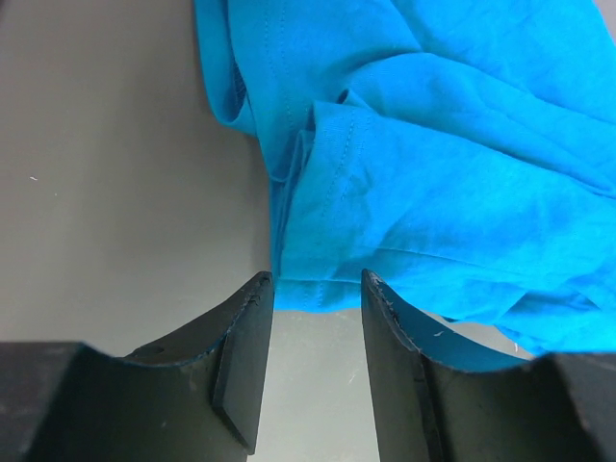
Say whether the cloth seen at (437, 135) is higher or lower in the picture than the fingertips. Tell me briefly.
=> In the picture, the cloth seen at (437, 135) appears higher than the fingertips.
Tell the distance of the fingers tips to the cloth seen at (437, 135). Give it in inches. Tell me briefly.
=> Estimated at 2.9in.
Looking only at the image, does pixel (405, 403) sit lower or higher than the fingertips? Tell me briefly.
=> In the image, pixel (405, 403) appears lower than the fingertips.
